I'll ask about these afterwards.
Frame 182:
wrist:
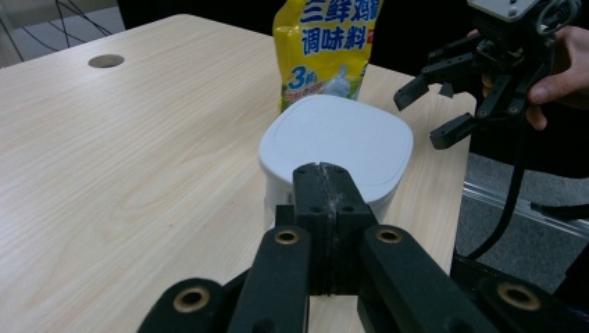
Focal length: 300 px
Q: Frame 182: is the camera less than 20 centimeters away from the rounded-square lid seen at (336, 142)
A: yes
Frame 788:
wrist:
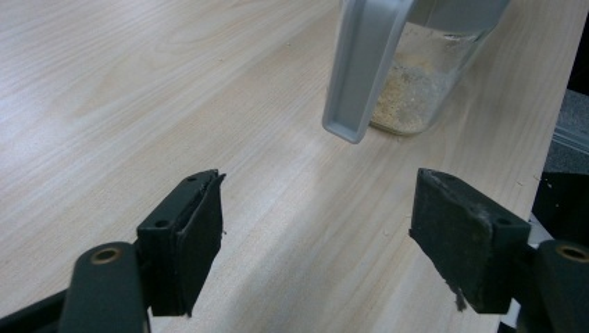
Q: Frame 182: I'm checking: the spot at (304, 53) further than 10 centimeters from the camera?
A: yes
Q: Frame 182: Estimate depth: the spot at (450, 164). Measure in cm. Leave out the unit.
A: 33.8
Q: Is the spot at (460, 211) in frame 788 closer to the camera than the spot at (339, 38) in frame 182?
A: yes
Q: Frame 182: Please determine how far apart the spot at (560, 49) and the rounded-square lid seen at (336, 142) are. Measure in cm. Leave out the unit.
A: 26.3
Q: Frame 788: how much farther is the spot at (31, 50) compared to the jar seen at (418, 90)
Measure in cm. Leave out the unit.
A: 6.0
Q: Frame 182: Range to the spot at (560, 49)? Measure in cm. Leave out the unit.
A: 27.1
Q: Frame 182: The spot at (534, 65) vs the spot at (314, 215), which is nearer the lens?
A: spot at (314, 215)
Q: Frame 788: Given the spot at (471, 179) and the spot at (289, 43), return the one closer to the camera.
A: spot at (471, 179)
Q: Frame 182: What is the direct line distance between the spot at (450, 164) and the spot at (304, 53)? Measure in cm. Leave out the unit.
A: 20.9
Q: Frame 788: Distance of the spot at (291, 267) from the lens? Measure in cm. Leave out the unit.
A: 13.7
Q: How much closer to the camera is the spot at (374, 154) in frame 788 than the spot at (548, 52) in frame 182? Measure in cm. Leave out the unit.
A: 7.4
